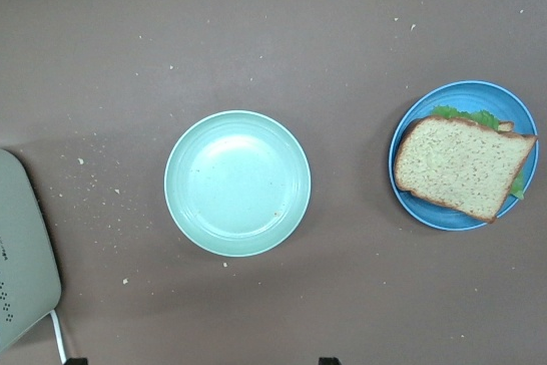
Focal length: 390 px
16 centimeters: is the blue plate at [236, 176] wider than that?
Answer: yes
